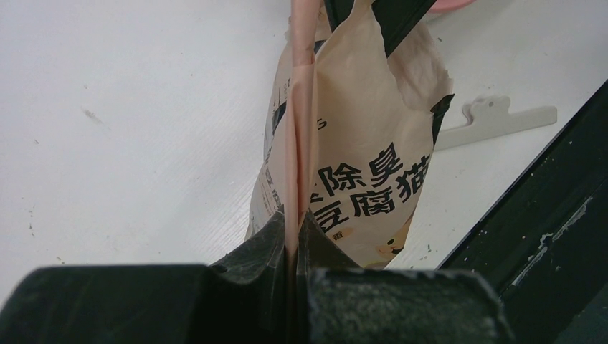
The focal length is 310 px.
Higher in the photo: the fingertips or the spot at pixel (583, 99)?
In the photo, the spot at pixel (583, 99) appears higher than the fingertips.
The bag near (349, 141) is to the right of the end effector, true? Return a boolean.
True
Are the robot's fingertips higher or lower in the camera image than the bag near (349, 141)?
The robot's fingertips are lower in the camera image.
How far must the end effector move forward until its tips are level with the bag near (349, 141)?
I'd say 2.8 centimetres.
